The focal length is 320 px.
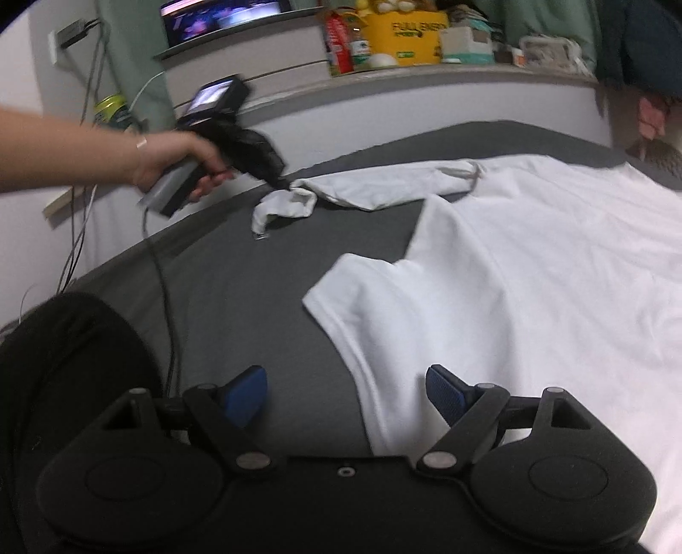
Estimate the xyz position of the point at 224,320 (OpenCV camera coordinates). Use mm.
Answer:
(-104, 22, 250)

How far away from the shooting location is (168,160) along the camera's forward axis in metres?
0.280

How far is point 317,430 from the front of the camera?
0.163 metres

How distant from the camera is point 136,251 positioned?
43.1cm

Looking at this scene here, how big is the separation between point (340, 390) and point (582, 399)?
144mm

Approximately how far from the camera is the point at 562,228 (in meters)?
0.246

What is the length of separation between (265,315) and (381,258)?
10.9 cm

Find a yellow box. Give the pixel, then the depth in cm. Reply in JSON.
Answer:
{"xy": [405, 38], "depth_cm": 76.9}

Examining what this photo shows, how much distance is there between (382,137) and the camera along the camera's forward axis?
56.5cm

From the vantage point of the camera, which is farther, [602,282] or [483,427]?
[602,282]

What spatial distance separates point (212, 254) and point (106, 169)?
163 millimetres

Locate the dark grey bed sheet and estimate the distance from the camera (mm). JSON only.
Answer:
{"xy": [239, 290], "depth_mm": 279}

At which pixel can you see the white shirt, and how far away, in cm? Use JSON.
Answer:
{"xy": [532, 277], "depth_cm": 21.1}

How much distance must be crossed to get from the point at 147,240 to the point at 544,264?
1.805 ft

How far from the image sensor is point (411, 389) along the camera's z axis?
0.162 metres

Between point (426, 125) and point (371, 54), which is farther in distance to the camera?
point (371, 54)

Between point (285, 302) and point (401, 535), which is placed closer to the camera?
point (401, 535)

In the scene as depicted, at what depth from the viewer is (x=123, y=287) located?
346 millimetres

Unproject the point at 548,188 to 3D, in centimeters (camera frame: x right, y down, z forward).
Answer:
(22.6, -11.9, 28.7)

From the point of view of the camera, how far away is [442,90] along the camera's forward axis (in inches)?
21.94

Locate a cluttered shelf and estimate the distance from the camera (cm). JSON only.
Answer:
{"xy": [383, 72], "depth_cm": 47.8}
